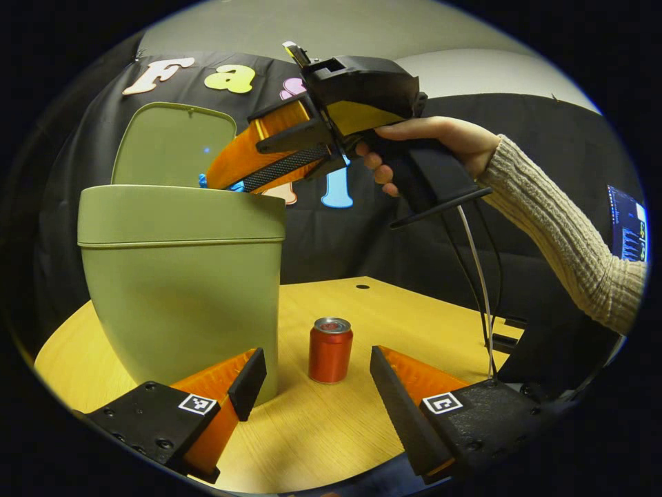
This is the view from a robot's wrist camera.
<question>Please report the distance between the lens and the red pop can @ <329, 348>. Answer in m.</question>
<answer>It's 0.260 metres away.</answer>
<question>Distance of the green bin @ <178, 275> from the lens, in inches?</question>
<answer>Approximately 5.0 inches.</answer>
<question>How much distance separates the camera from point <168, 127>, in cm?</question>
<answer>Roughly 19.7 centimetres from the viewpoint.</answer>
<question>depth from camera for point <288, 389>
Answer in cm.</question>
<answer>Roughly 26.0 centimetres from the viewpoint.</answer>
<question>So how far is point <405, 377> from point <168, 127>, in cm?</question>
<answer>Estimated: 39.9 centimetres.</answer>
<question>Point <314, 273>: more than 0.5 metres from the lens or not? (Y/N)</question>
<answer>Y</answer>
